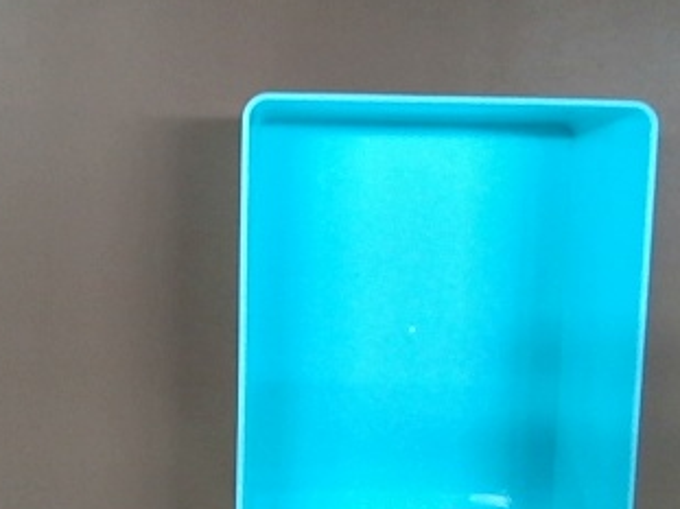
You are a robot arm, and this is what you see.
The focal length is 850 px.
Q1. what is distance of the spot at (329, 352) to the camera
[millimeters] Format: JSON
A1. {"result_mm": 603}

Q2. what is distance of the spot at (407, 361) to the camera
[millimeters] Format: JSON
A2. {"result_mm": 611}

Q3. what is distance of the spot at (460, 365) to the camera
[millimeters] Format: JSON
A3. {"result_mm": 615}

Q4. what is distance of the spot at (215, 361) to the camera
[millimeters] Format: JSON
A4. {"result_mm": 596}

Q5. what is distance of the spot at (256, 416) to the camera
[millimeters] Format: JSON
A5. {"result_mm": 603}

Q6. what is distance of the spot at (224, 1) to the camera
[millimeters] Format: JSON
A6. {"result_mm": 563}

